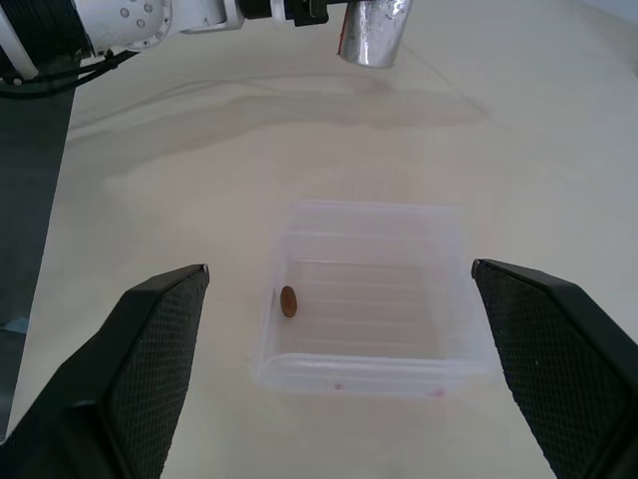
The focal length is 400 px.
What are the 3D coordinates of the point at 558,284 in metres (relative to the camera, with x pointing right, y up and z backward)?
(0.047, -0.009, -0.074)

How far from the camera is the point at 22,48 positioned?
0.798ft

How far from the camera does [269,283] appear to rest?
0.241m

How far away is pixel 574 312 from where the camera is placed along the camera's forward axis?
6.7 centimetres

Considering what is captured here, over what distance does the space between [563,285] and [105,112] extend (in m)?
0.408

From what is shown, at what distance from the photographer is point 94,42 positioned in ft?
0.853

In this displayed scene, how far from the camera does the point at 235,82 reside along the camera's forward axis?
0.411 meters

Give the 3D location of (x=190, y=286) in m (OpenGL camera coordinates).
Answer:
(-0.028, -0.011, -0.090)

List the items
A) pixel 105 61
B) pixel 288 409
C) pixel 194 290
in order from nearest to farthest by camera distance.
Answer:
pixel 194 290
pixel 288 409
pixel 105 61

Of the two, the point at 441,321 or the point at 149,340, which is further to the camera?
the point at 441,321

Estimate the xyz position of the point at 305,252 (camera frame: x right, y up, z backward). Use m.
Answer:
(-0.005, -0.011, -0.260)

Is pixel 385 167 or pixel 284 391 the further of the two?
pixel 385 167

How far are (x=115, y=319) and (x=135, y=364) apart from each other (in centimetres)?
1.0

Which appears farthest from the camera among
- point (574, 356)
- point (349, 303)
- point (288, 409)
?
point (349, 303)

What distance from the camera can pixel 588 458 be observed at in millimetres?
62

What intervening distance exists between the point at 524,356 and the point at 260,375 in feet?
0.461

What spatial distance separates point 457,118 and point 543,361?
14.36 inches

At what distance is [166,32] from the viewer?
0.279 m

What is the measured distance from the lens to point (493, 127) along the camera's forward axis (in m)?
0.385

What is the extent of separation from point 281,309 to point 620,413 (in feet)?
0.602

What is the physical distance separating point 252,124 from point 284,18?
0.330ft

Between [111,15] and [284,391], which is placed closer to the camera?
[284,391]

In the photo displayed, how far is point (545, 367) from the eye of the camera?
0.236ft
